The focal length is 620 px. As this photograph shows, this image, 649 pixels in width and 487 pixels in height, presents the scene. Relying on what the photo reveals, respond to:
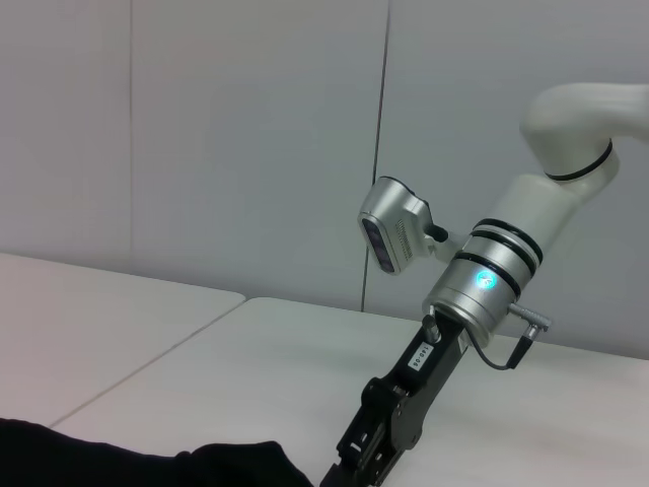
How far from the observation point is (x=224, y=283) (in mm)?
966

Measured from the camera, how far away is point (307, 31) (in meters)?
0.849

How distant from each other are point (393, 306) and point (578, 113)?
0.469 m

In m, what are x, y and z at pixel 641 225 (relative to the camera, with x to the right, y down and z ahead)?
(0.408, -0.027, 0.788)

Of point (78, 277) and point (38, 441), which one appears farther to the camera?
point (78, 277)

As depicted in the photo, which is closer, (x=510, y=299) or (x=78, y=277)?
(x=510, y=299)

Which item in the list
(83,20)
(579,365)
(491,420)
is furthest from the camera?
(83,20)

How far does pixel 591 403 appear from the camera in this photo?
0.653m

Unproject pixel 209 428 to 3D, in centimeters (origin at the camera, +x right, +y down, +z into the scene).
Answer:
(-9.5, 15.9, 54.4)

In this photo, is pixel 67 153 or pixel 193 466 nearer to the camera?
pixel 193 466

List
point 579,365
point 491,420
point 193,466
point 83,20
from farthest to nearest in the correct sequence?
point 83,20
point 579,365
point 491,420
point 193,466

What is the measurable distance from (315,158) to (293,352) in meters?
0.299

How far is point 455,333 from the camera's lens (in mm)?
466

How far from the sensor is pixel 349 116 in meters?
0.859

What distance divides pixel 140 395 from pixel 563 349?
53.2cm

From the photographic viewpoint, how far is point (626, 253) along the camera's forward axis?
2.620 feet

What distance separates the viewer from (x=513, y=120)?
2.646 ft

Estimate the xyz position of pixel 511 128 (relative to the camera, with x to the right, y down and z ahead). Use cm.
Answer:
(25.2, -15.5, 80.9)

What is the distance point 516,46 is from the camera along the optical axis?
2.582 feet

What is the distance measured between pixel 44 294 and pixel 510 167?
0.654m

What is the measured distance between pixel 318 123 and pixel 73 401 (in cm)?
49.1

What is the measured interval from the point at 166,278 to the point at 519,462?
63.3 cm

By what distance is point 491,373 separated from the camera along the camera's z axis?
28.00 inches
